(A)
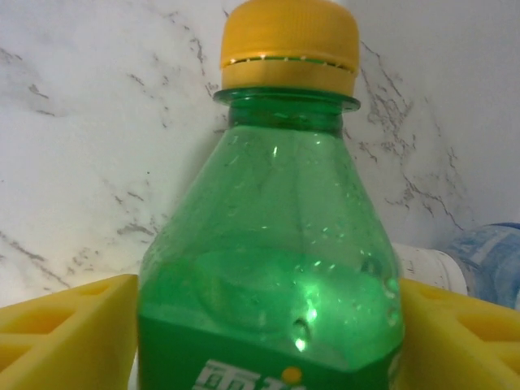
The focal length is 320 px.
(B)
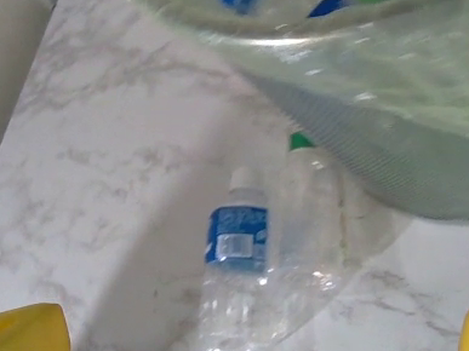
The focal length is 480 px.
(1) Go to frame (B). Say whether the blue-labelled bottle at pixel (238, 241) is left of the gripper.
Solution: yes
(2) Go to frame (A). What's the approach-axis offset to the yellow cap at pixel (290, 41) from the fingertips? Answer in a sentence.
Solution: Along where the gripper points, the separation between its tips and the yellow cap at pixel (290, 41) is 17 mm.
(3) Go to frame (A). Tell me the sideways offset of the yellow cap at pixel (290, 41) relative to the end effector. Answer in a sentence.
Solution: The lateral offset of the yellow cap at pixel (290, 41) from the gripper fingertips is 6 mm right.
